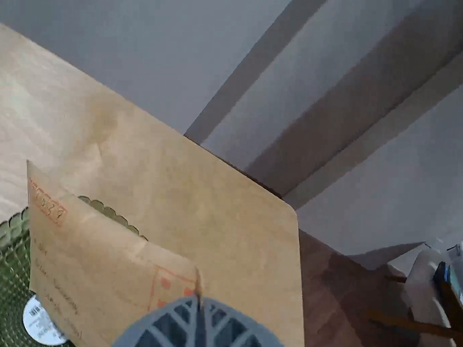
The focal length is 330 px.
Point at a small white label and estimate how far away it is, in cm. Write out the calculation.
Location: (40, 326)
Edges: (25, 305), (54, 345)
Apparent size = √((54 - 25)² + (345 - 305)²) = 49 px
Physical size ≈ 3.9 cm
Distance from the camera = focal length · physical size / apparent size = 330 · 3.9 / 49 = 26.3 cm
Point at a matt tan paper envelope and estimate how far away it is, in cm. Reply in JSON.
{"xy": [97, 275], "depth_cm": 17.0}
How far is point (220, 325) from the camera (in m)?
0.099
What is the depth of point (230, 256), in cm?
41.3
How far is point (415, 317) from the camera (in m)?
1.731
